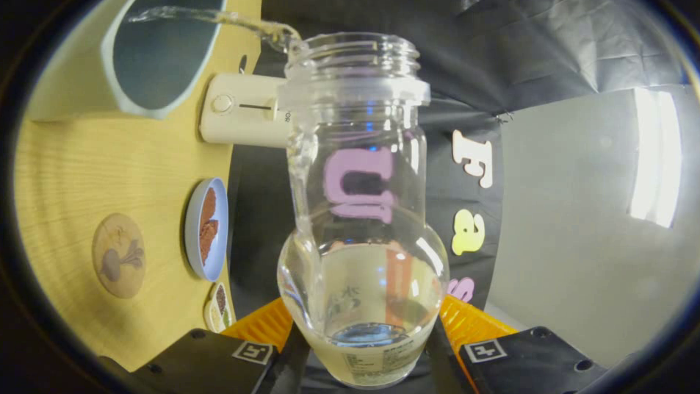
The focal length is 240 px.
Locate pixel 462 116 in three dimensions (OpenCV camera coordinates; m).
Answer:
(0.631, -0.528, 1.194)

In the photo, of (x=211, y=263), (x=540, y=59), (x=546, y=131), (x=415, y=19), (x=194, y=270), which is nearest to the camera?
(x=194, y=270)

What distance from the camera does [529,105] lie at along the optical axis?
1045 mm

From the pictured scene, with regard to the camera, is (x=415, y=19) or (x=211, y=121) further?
(x=415, y=19)

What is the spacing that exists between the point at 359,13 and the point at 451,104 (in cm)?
84.5

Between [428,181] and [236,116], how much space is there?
910mm

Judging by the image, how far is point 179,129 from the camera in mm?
247

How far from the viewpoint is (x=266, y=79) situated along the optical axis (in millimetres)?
334

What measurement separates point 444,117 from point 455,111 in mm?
111

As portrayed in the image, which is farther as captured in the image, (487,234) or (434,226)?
(487,234)

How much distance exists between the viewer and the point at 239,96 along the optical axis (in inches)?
12.44

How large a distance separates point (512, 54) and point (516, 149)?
2.940 ft

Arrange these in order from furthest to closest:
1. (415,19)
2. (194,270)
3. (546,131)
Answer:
(546,131) > (415,19) > (194,270)

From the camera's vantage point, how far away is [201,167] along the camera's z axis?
366mm

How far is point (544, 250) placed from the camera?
45.07 inches

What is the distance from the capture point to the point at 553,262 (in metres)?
1.078

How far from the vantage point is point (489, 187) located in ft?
4.101

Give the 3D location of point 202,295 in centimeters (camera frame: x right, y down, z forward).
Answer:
(-26.9, 20.0, 33.7)

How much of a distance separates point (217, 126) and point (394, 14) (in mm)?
607

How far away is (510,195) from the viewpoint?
1381 millimetres

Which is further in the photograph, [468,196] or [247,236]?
[468,196]

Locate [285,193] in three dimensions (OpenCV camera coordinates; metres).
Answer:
(-0.225, -0.012, 0.815)

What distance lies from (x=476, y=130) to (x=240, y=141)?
1343 millimetres
